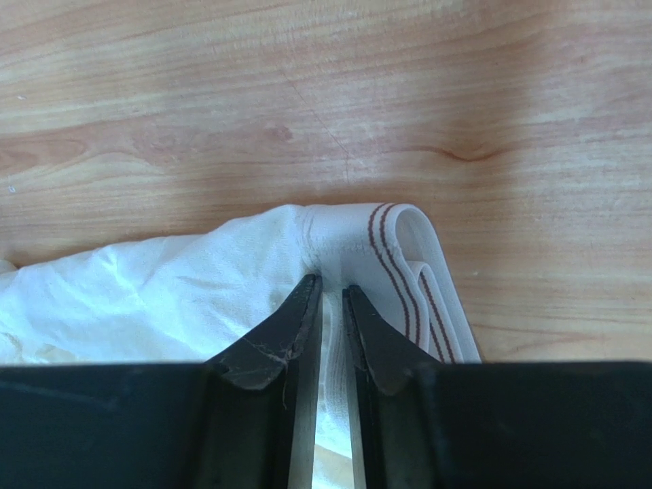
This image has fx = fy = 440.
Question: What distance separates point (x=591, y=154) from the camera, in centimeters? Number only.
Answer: 11.5

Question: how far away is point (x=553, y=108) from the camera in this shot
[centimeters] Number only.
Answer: 11.3

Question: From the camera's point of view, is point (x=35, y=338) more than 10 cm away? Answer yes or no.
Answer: yes

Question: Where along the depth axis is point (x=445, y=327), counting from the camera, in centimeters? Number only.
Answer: 14.5

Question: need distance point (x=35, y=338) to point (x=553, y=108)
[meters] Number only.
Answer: 0.243

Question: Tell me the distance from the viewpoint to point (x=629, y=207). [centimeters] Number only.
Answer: 11.7

